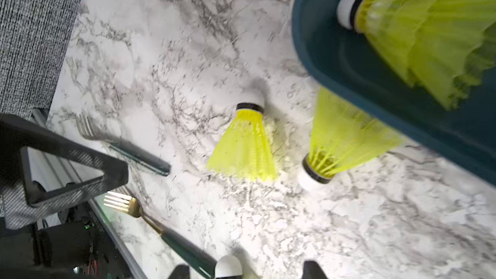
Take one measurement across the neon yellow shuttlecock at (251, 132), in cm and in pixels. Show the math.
Physical span ≈ 8.1 cm
Endpoints: (239, 178), (262, 95)
Span in pixels = √((262 − 239)² + (178 − 95)²) = 86 px
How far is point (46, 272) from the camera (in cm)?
8.5
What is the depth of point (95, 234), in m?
0.392
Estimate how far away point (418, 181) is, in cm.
18.9
